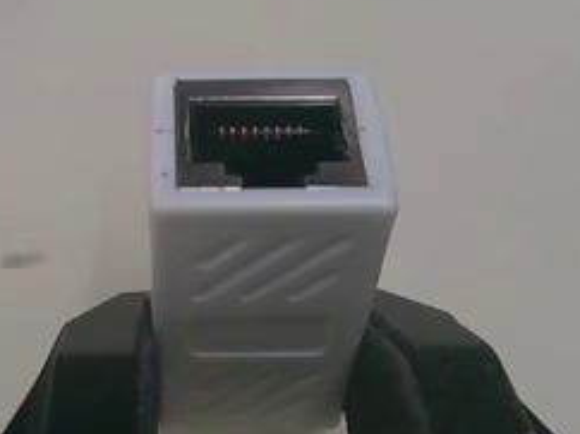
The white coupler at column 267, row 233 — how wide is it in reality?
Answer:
2.0 cm
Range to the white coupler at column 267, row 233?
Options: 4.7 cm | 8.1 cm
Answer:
8.1 cm
